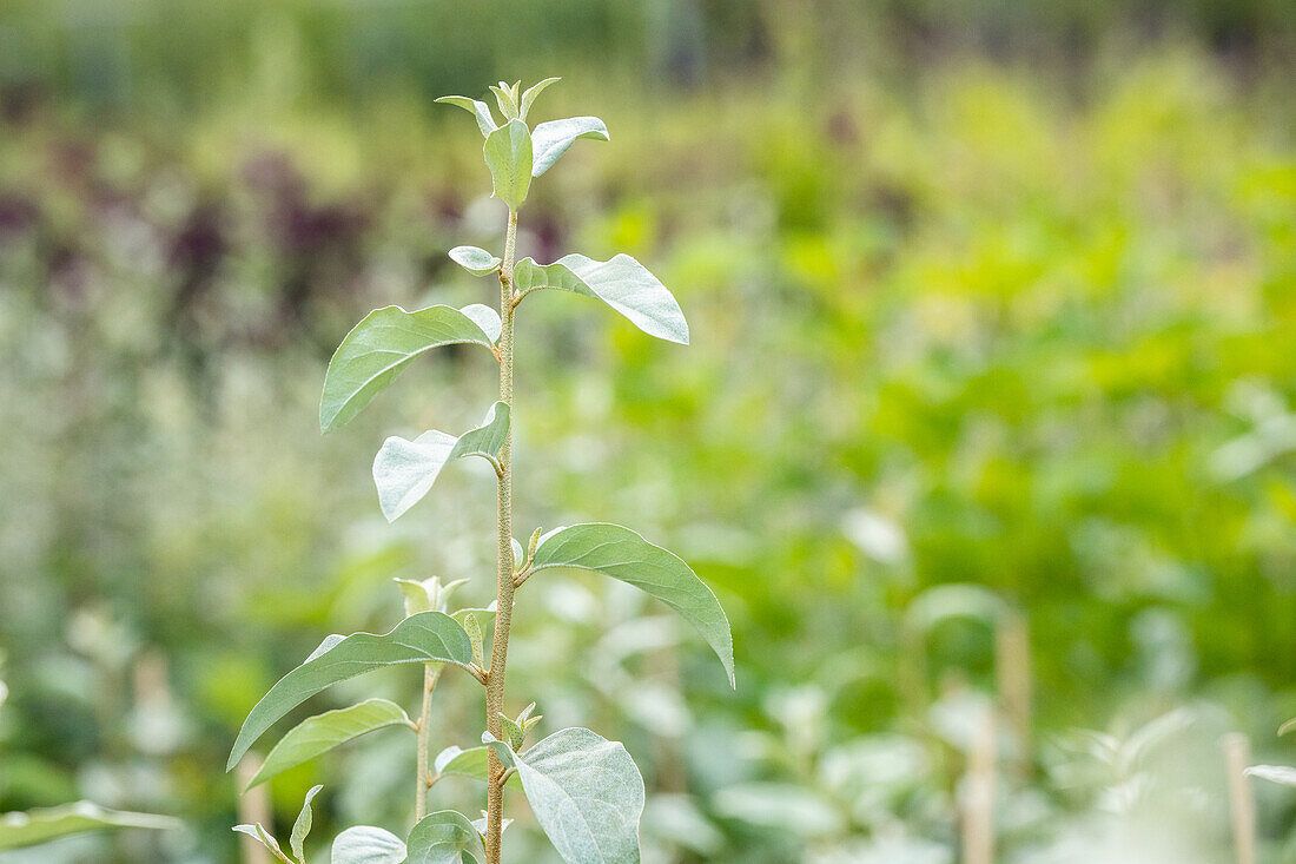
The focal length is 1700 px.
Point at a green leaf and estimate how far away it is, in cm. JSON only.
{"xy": [352, 665], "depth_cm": 48.1}
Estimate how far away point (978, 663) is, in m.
2.061
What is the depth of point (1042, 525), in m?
1.810
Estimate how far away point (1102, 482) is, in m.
1.900
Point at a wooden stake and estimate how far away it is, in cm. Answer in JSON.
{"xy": [1015, 683], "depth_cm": 154.2}
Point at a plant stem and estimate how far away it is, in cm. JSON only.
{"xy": [424, 739], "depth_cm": 54.0}
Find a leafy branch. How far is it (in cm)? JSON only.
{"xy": [437, 635], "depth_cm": 48.7}
